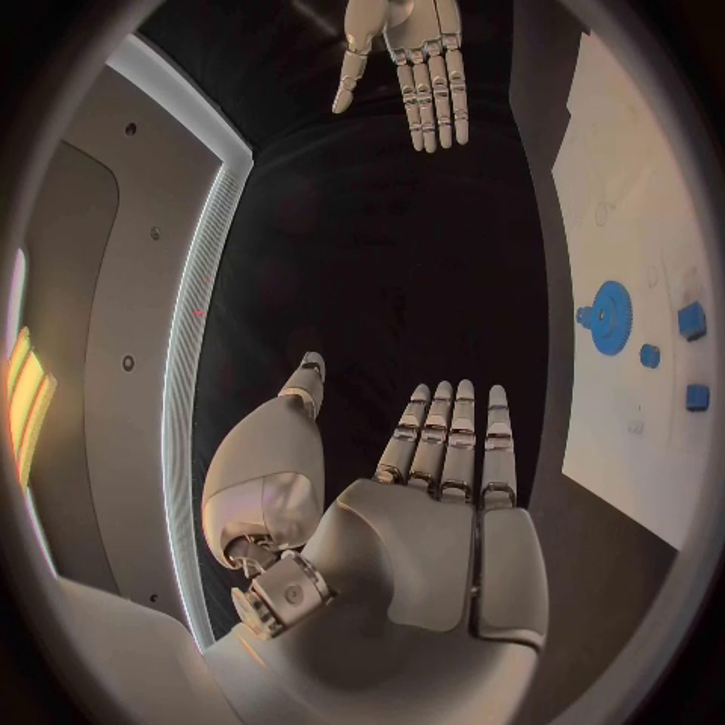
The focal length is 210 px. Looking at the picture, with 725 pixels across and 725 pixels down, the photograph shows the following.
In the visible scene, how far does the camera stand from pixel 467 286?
54.9 centimetres

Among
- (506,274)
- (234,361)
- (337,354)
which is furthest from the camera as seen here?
(234,361)

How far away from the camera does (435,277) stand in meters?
0.586

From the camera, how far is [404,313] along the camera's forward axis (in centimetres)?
61.4

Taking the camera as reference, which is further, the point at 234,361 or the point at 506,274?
the point at 234,361

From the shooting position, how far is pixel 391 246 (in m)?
0.671

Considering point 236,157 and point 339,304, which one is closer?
point 339,304

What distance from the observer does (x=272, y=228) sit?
0.923 meters

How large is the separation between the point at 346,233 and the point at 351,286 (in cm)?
18.9

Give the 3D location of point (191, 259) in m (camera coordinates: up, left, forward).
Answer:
(0.530, 1.100, 0.961)

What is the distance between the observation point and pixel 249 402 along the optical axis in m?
0.887

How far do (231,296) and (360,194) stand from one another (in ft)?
2.722

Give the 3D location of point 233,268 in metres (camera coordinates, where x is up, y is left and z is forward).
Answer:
(0.460, 0.791, 1.038)

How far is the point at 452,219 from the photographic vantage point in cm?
59.4

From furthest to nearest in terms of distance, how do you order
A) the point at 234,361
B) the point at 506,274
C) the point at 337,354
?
the point at 234,361, the point at 337,354, the point at 506,274

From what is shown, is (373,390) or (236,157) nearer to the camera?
(373,390)

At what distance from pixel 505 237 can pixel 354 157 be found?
0.697 metres

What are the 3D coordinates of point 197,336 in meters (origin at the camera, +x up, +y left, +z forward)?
(0.143, 1.076, 1.056)

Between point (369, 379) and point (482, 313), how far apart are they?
37.1 centimetres

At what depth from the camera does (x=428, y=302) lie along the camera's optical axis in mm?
589

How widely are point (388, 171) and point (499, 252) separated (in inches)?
19.74

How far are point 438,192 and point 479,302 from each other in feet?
1.210

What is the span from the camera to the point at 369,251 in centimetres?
70.4
